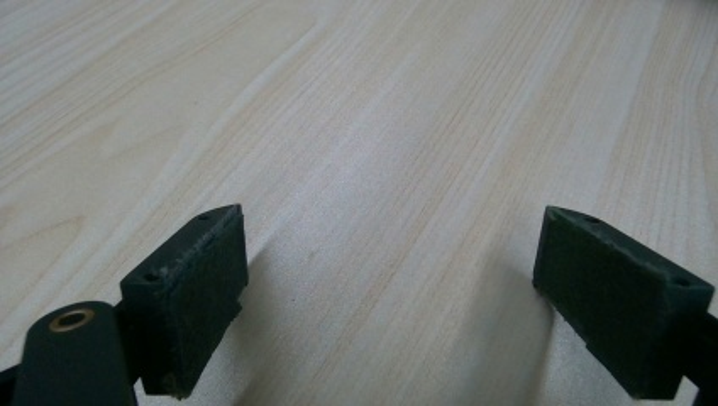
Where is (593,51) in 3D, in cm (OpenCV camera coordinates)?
(9.7, -6.3, 15.0)

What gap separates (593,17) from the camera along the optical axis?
0.526ft

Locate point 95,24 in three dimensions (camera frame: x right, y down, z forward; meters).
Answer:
(-0.112, -0.076, 0.154)

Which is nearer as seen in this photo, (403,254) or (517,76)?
(403,254)

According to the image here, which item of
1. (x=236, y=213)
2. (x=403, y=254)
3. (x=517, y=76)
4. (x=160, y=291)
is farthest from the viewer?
(x=517, y=76)

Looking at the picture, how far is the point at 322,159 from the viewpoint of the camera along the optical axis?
0.123 meters

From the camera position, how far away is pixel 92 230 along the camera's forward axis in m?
0.110

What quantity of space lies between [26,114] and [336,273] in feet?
0.416

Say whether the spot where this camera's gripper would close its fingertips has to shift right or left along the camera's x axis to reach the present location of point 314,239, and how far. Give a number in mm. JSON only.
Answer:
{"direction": "left", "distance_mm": 23}

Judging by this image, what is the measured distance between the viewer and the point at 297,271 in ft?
0.346

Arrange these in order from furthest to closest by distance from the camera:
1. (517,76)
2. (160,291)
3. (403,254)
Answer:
(517,76), (403,254), (160,291)

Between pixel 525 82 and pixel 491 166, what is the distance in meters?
0.044

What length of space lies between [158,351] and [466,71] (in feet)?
0.445

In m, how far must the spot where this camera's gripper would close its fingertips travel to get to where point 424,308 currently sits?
0.026

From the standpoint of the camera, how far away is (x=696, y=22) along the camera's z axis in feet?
0.520

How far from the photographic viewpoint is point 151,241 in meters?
0.109

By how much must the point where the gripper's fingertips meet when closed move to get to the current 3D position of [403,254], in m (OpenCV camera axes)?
(0.004, 0.008, -0.006)

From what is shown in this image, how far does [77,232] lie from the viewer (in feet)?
0.361

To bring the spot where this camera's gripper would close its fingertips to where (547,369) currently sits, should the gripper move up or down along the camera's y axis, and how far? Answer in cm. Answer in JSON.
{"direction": "down", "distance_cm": 3.5}

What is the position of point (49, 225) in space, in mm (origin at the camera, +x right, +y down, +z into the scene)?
(-94, 7, 111)

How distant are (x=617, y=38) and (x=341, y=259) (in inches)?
5.94

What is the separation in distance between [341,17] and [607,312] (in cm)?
14.5

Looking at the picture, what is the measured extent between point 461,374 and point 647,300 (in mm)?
47

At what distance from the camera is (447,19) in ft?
0.521

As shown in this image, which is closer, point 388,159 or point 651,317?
point 651,317

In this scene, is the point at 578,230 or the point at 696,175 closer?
the point at 578,230

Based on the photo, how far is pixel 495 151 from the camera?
0.126 m
